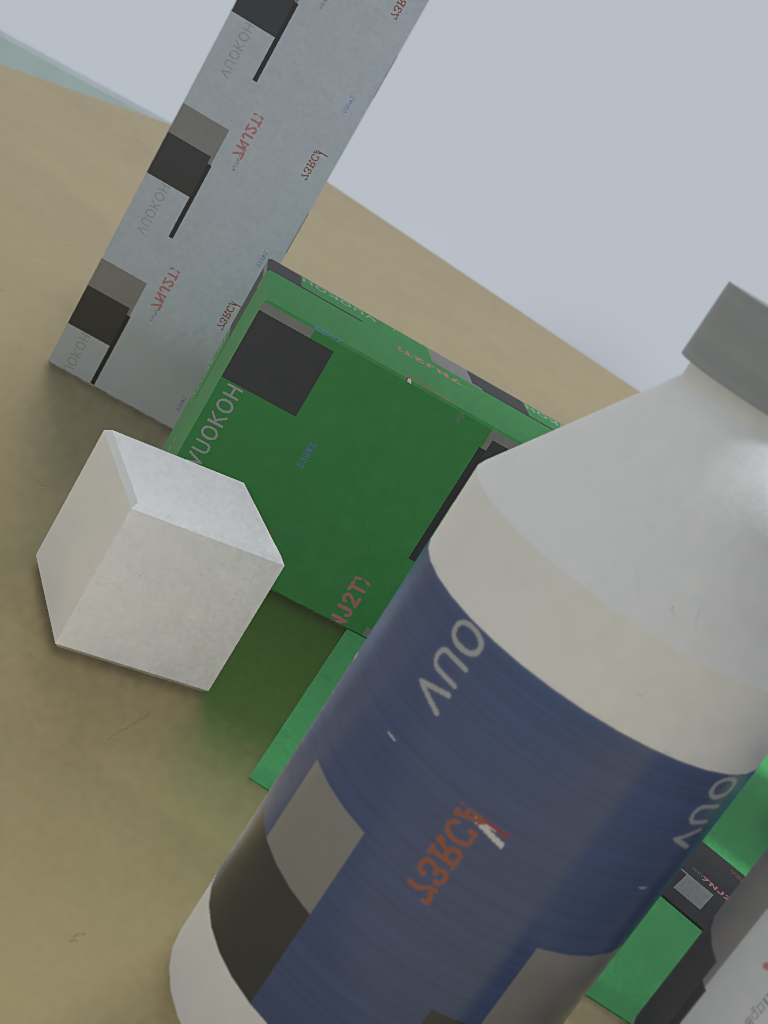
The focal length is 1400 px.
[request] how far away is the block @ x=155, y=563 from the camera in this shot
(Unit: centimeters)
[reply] roughly 32.1 centimetres
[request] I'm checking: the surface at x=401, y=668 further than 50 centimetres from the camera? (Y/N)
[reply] N
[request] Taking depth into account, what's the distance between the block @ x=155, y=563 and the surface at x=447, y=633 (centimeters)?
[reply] roughly 12.5 centimetres
